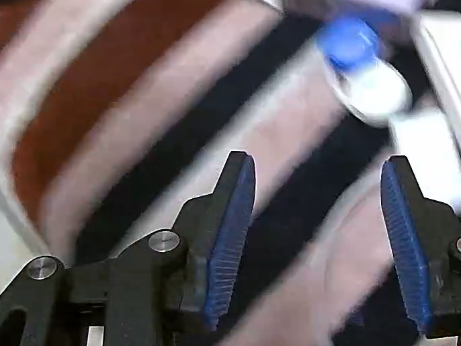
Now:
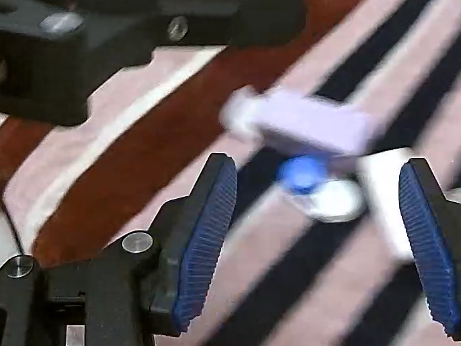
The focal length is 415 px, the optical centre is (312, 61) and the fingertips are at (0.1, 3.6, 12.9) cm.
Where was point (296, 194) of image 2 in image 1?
[330, 68]
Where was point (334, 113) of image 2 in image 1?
out of view
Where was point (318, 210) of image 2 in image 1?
[354, 102]
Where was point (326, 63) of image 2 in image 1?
out of view
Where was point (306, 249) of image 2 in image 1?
[342, 143]
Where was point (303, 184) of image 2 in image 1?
[341, 57]
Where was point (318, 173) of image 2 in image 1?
[362, 38]
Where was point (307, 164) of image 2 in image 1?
[347, 28]
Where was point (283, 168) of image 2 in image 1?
[314, 37]
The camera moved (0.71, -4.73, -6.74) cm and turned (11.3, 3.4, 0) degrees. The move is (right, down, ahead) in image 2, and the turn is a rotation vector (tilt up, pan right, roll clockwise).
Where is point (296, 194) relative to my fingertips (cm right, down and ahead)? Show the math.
Match in image 1: (330, 68)
Lens distortion: too large to triangulate
Depth ≈ 29.3 cm
Right of the camera ≈ -1.2 cm
Down from the camera ≈ 9.7 cm
From the fingertips = (right, down, depth) − fingertips = (-1.2, 9.7, 29.3) − (0.1, 3.6, 12.9) = (-1.3, 6.1, 16.4) cm
Is that point where the fingertips would close? no
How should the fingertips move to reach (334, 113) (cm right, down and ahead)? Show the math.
Match in image 1: out of view, so can't triangulate
Depth ≈ 30.7 cm
Right of the camera = (x − centre x) × depth ÷ focal length = (334 − 312) × 30.7 ÷ 415 = 1.6 cm
Down from the camera = (y − centre y) × depth ÷ focal length = (113 − 61) × 30.7 ÷ 415 = 3.8 cm
From the fingertips = (right, down, depth) − fingertips = (1.6, 3.8, 30.7) − (0.1, 3.6, 12.9) = (1.5, 0.2, 17.8) cm
Is that point where the fingertips would close? no
